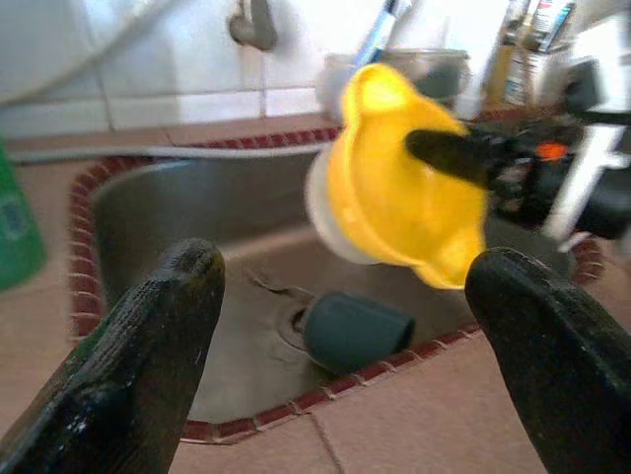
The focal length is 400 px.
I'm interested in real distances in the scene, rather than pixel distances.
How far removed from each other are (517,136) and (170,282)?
0.210 metres

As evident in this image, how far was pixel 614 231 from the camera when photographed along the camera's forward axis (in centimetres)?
20.7

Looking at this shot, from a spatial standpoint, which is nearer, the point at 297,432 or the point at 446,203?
the point at 297,432

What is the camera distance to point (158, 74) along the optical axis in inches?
17.64

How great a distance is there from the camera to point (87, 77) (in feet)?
1.366

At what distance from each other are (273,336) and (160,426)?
0.383 m

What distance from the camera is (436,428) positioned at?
0.625 feet

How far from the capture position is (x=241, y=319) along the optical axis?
455 millimetres

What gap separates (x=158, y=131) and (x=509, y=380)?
0.470m

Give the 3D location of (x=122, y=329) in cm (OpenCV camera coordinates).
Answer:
(-3.2, 1.5, 6.4)

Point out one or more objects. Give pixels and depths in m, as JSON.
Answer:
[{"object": "dark cup", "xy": [354, 331], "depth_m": 0.371}]

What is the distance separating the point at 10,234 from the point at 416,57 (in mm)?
458

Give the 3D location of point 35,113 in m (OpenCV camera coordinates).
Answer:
(-0.293, -0.125, 0.410)

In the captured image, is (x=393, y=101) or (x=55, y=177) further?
(x=55, y=177)

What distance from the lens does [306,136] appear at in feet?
1.649

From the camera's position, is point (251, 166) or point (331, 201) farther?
point (251, 166)

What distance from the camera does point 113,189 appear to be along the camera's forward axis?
37.6 centimetres

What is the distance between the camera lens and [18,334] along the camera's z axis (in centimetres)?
21.4
